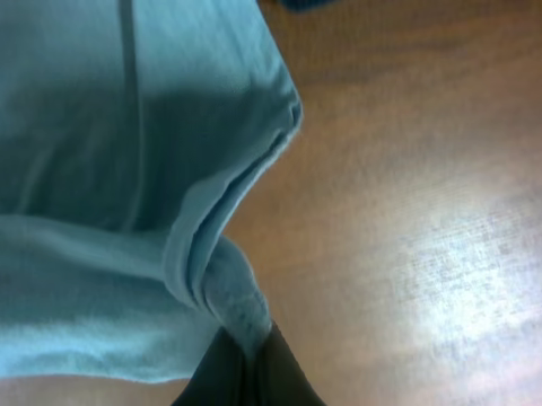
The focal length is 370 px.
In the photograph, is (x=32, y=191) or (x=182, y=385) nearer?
(x=32, y=191)

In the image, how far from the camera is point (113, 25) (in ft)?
0.664

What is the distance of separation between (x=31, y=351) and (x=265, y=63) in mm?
239

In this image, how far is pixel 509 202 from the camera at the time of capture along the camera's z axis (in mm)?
240

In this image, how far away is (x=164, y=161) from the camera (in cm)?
22.0

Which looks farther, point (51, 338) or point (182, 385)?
point (182, 385)

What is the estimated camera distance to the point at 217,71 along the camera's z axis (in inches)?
8.26

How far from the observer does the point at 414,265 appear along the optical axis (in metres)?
0.247

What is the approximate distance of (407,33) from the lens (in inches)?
8.43

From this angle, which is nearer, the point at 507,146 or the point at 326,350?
the point at 507,146

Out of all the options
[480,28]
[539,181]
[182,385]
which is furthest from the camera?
[182,385]

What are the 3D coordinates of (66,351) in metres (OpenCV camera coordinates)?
(-0.137, 0.099, 0.235)

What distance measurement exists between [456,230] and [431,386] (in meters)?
0.118

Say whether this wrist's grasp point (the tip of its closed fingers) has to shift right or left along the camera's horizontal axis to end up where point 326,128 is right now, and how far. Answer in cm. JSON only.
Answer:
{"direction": "right", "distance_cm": 4.0}

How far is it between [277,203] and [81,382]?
0.640 ft

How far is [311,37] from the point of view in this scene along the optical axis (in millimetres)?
212

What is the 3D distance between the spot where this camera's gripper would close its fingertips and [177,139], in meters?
0.152

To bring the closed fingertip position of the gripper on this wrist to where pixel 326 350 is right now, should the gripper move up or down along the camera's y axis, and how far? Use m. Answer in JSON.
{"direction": "down", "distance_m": 0.069}

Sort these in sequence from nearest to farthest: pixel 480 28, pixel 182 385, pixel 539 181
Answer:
pixel 480 28 < pixel 539 181 < pixel 182 385

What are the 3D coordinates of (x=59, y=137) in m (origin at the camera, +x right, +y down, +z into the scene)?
(-0.130, -0.041, 0.216)

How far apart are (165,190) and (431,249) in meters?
0.176

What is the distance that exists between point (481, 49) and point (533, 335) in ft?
0.642

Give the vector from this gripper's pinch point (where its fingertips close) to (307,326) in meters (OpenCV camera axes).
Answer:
(0.031, 0.051, 0.160)

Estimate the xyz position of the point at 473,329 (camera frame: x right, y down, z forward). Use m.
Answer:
(0.139, 0.088, 0.261)

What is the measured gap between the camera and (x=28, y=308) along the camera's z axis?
0.221 m

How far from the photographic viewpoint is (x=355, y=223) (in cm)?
23.9

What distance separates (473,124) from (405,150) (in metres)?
0.042
